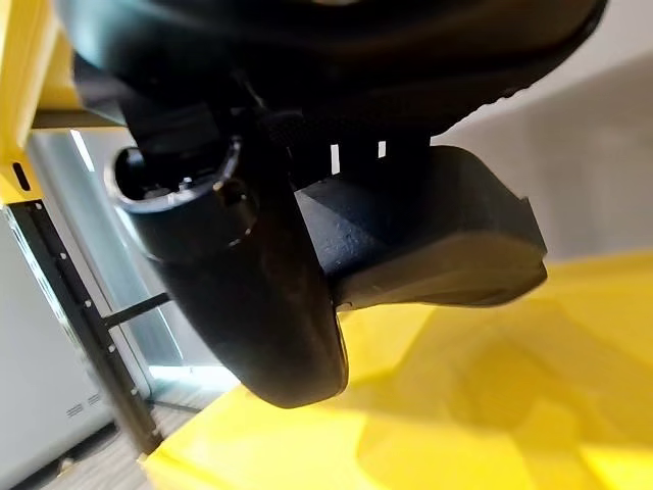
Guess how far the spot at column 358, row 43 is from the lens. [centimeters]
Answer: 4.3
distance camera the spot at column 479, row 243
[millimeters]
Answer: 78
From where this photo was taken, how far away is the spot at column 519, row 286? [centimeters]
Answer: 10.4
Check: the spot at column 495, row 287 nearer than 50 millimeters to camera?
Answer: nope
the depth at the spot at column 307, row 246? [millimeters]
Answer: 65
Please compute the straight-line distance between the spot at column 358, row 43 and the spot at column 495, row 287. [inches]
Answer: 3.3
